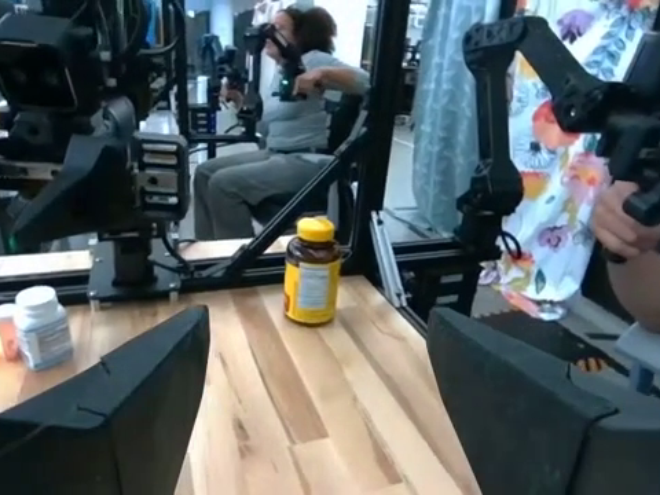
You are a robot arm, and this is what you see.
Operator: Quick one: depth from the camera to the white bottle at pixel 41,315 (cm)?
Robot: 47.7cm.
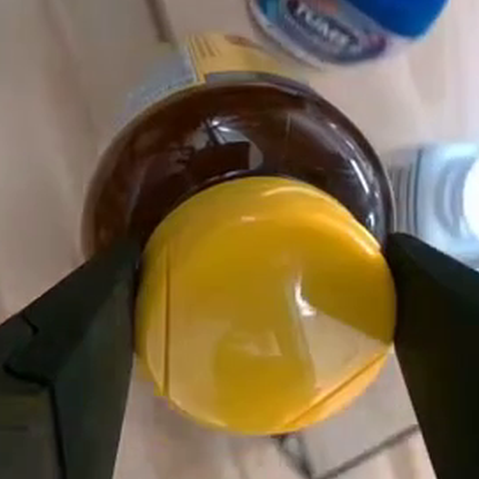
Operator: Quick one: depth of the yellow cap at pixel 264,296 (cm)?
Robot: 9.1cm.
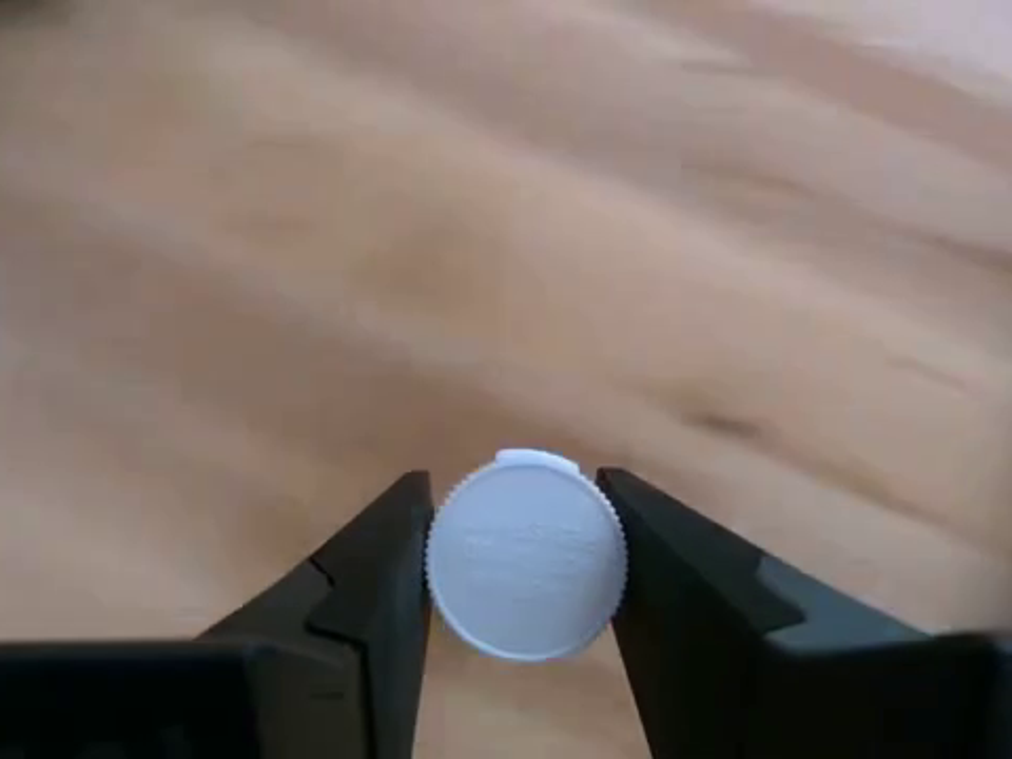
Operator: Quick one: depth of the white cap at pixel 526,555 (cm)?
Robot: 8.6cm.
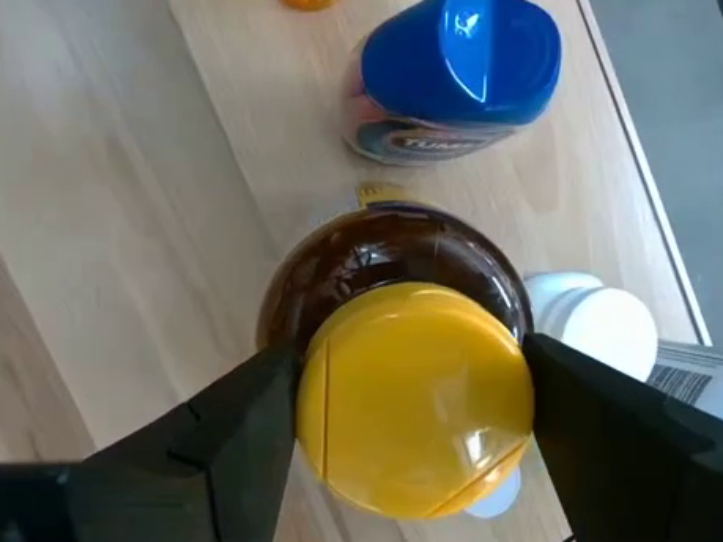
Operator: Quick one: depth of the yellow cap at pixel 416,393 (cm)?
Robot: 9.3cm.
